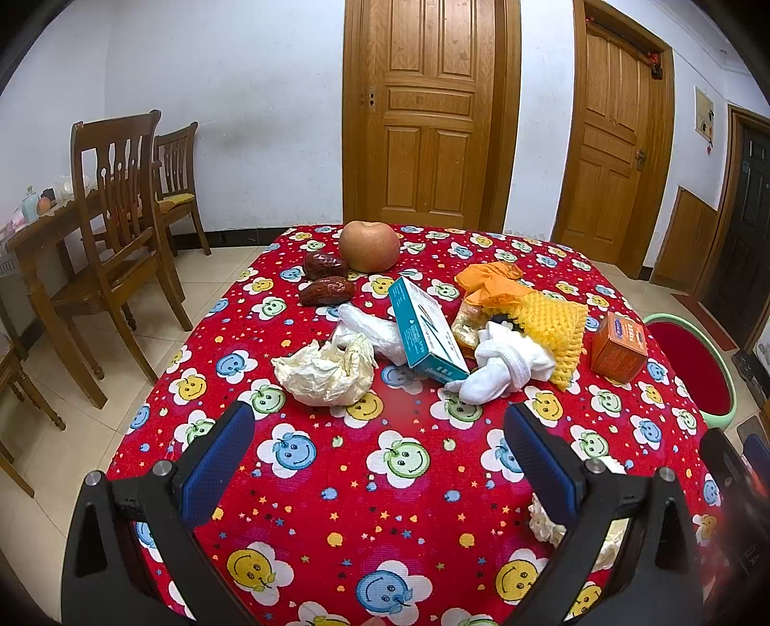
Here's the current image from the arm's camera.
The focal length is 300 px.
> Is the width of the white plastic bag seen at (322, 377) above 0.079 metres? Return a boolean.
false
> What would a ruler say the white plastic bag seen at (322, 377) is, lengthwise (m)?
0.07 metres
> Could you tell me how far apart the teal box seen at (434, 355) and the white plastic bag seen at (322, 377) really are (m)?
0.07 metres
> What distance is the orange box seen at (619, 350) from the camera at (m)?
0.20 metres
